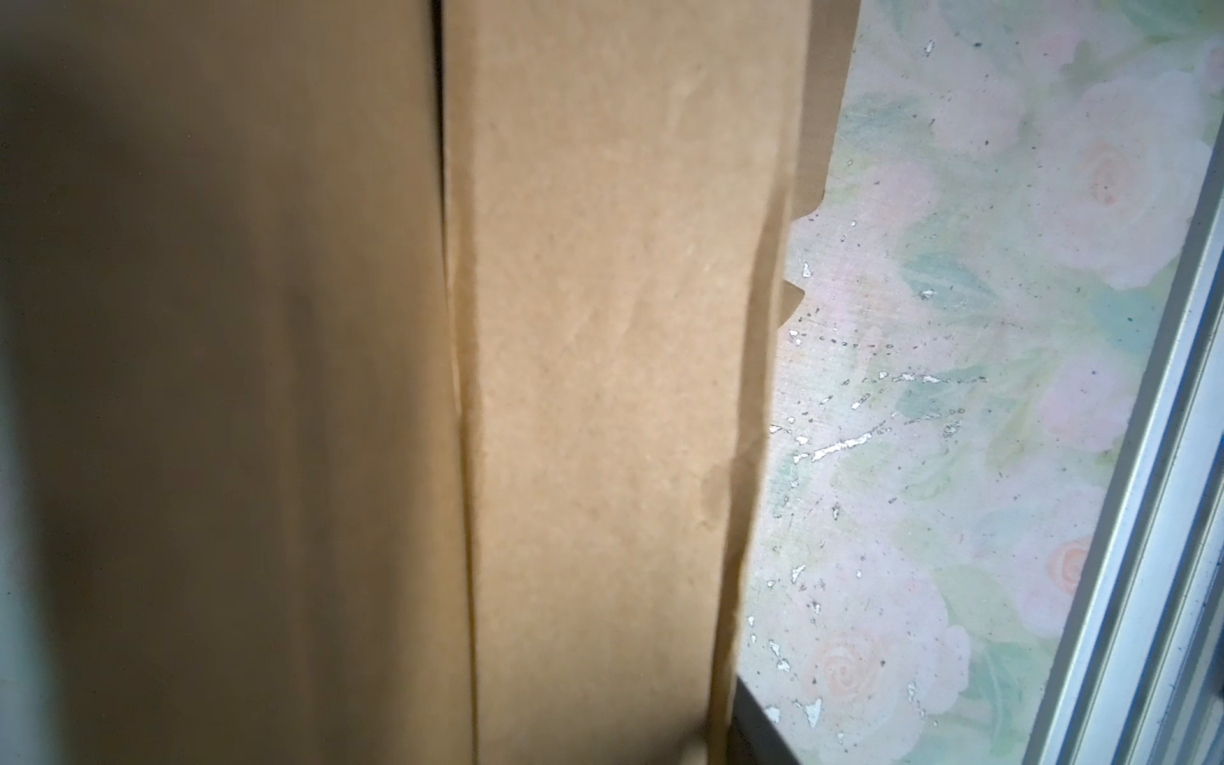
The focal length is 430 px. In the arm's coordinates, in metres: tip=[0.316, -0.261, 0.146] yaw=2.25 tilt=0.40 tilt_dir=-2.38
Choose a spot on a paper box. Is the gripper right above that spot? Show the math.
Paper box: pixel (597, 397)
Going straight down, the gripper lands at: (599, 499)
Gap right in the picture ~ 0.002 m
Gap up in the picture ~ 0.055 m
Picture right, in the arm's axes = (cos(yaw), sin(yaw)) = (cos(2.25), sin(2.25)) = (-0.628, 0.778)
Picture up, in the arm's axes = (-sin(yaw), cos(yaw)) = (-0.778, -0.628)
Move = gap right * picture right + gap up * picture up = 0.002 * (-0.628, 0.778) + 0.055 * (-0.778, -0.628) = (-0.044, -0.033) m
New position = tip + move = (0.316, -0.261) + (-0.044, -0.033) = (0.272, -0.294) m
Distance to move = sqrt((-0.044)**2 + (-0.033)**2) = 0.055 m
Lined up (within 0.02 m)? 0.055 >= 0.02, so no
